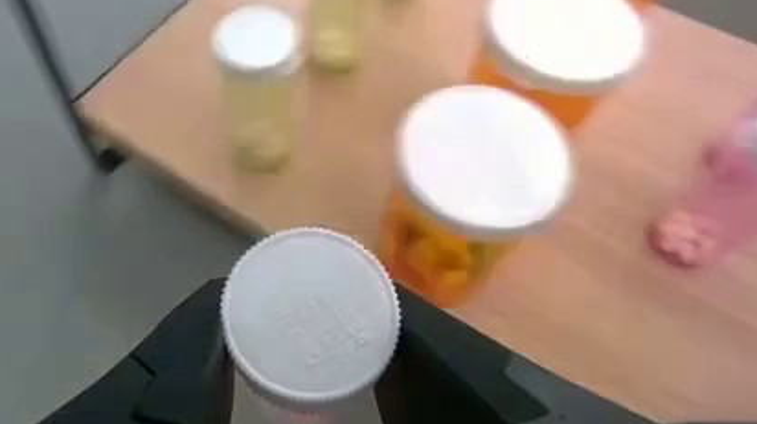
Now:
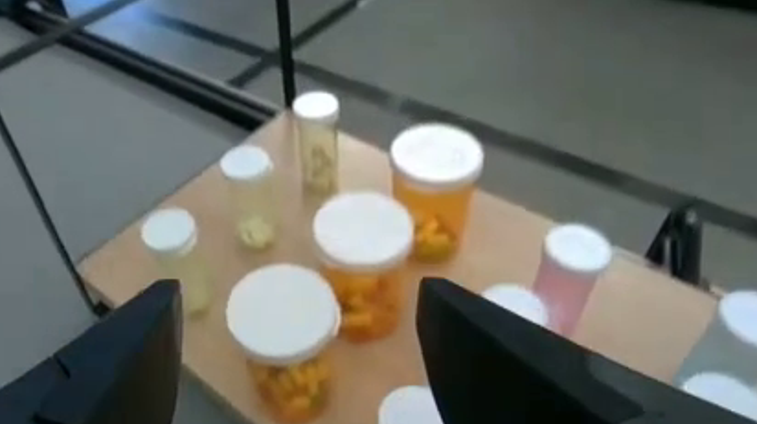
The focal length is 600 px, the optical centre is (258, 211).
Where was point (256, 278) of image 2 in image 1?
[427, 106]
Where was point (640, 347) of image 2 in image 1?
out of view
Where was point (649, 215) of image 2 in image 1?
hidden
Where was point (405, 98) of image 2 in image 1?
out of view
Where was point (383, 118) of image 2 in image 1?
out of view
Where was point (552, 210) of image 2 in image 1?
hidden
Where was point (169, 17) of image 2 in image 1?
out of view
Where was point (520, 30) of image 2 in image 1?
out of view
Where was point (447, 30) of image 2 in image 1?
out of view
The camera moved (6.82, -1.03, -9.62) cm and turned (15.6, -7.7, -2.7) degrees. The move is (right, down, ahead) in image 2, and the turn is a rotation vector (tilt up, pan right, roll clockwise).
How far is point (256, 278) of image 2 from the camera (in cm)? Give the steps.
Match in image 1: (427, 106)
Lens distortion: small
With the camera's turn undone = (427, 106) rotated by (-15.6, 7.7, 2.7) degrees = (518, 280)
Parallax in x = 518 - 256 = 262 px
Pixels from centre = 518 - 258 = 260 px
Depth = (focal length * move right - pixels from centre * move ahead) / parallax = (600 * 6.82 - 260 * (-9.62)) / 262 = (4092 - (-2501.2)) / 262 = 6593.2 / 262 = 25.2 cm
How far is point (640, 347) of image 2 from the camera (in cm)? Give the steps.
Match in image 1: out of view, so can't triangulate
Estimated depth ~ 28.1 cm
